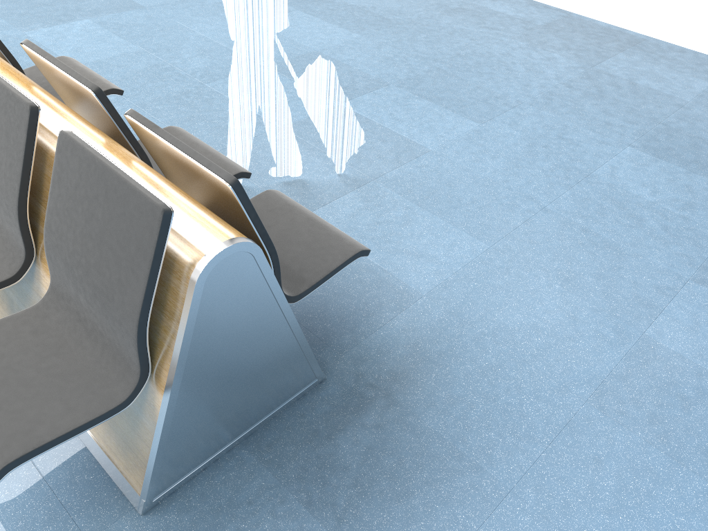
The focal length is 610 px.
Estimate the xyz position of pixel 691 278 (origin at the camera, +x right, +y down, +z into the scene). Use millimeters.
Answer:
(1512, 60, 2750)

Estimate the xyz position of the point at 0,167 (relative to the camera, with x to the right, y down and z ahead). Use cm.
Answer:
(-107, -29, 185)

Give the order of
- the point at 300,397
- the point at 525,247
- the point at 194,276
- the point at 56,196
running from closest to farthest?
the point at 194,276 → the point at 56,196 → the point at 300,397 → the point at 525,247

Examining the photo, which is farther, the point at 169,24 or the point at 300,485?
the point at 169,24

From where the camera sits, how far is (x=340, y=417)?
80.8 inches

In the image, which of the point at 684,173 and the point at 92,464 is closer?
the point at 92,464

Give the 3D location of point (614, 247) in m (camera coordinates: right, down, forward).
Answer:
(1.23, -0.09, 2.89)

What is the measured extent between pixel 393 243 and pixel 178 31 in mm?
2868

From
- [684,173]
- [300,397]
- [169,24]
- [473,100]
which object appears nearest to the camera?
[300,397]

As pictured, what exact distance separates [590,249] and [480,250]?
20.7 inches

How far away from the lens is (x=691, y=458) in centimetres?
203

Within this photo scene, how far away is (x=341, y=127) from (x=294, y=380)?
4.87 ft

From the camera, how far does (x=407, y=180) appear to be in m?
3.22

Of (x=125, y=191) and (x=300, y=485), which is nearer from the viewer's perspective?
(x=125, y=191)

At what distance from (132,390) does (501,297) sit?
1553mm

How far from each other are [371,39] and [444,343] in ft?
10.4

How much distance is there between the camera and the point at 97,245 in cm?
156

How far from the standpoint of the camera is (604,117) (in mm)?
3973

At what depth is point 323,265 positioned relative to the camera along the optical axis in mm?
2030

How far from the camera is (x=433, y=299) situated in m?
2.53

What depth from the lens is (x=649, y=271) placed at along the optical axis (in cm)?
277

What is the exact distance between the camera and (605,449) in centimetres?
203

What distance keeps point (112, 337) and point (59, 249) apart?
292 mm
